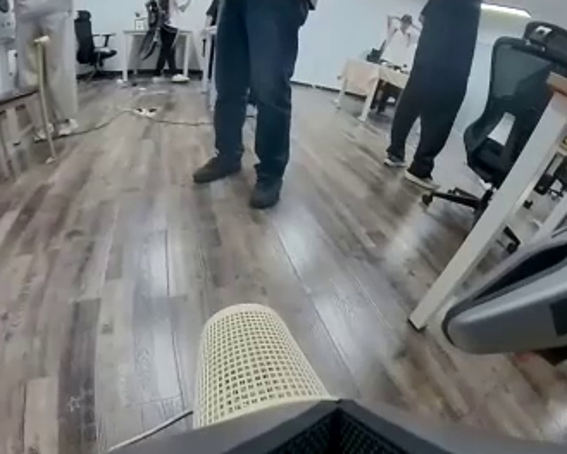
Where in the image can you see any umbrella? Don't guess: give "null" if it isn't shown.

null

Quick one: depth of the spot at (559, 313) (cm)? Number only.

6.9

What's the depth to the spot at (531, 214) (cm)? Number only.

189.1

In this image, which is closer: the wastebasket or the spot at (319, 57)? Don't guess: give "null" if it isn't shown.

wastebasket

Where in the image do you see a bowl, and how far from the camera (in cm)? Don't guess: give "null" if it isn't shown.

null

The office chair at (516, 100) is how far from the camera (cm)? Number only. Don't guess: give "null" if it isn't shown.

91.4

